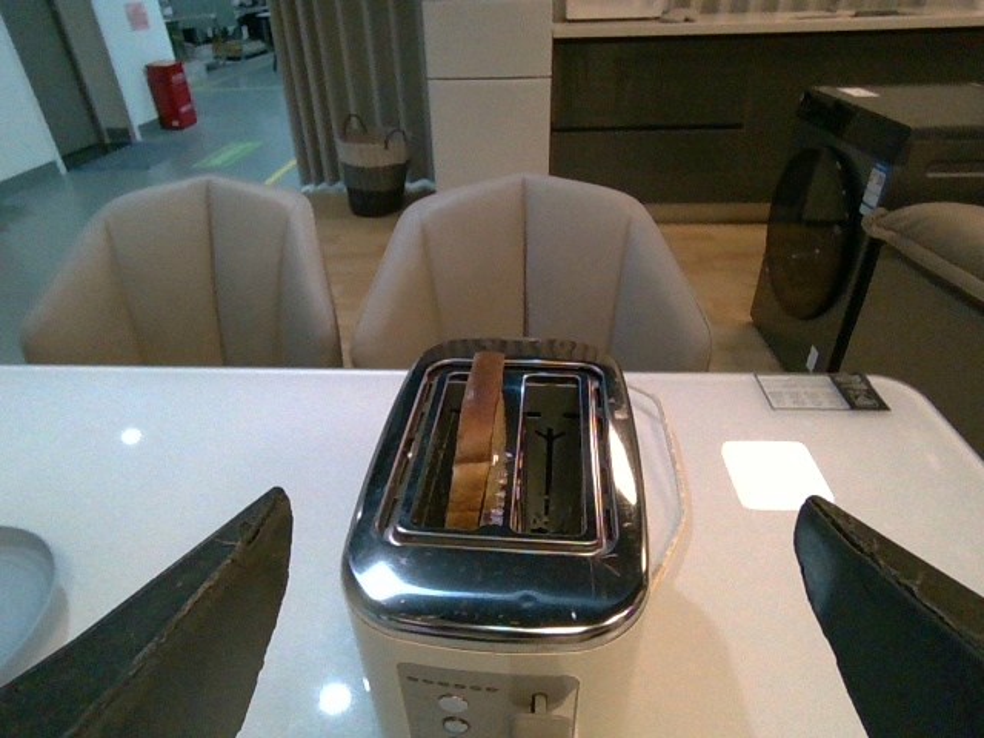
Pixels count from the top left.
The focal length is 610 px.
> I need the distance between the fingertips and the bread @ (483,435). Measure in cm.
Approximately 23.6 cm.
